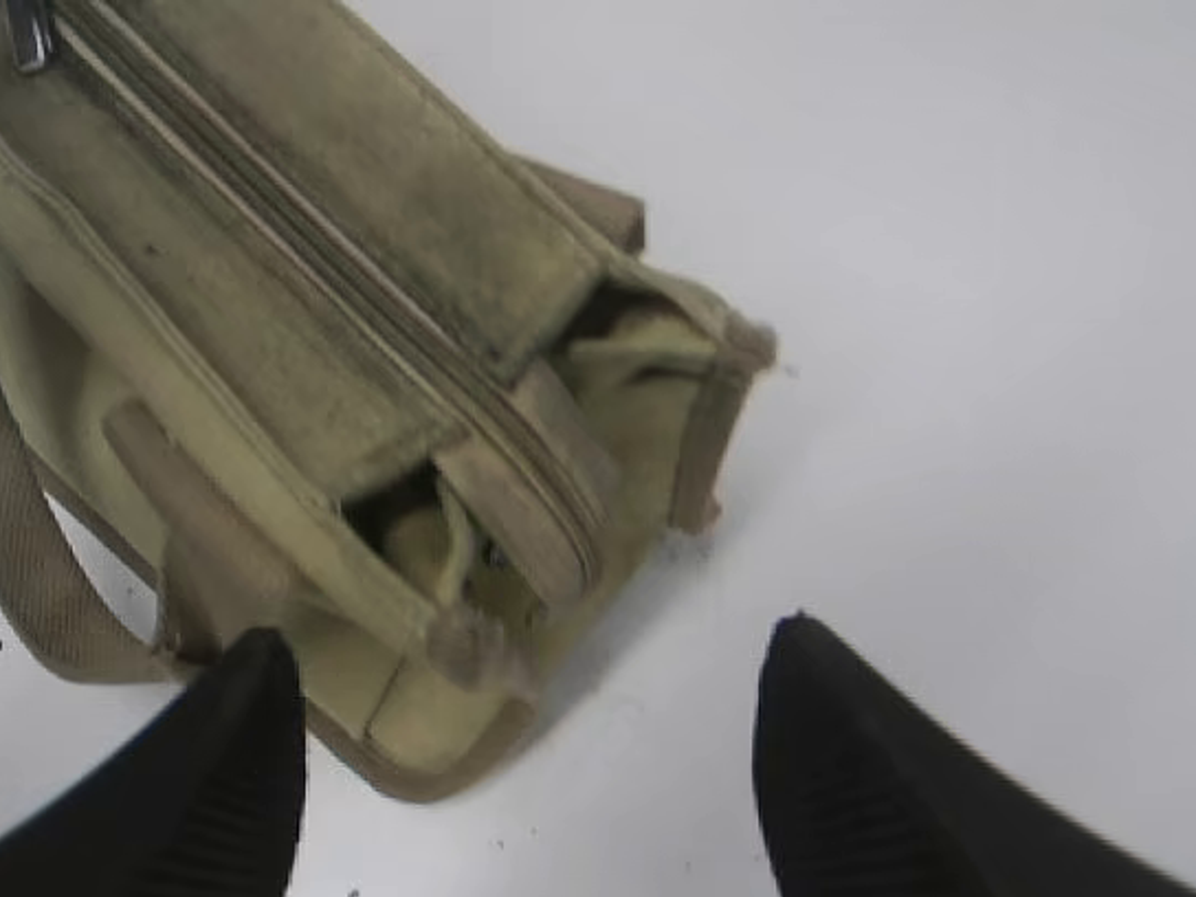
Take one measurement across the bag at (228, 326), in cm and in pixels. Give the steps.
True size ≈ 17.4 cm
Edge pixels: (24, 638), (403, 61)
Size in the image = √((403 − 24)² + (638 − 61)²) = 690 px
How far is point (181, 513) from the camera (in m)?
0.203
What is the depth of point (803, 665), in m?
0.105
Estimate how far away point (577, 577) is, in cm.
22.8
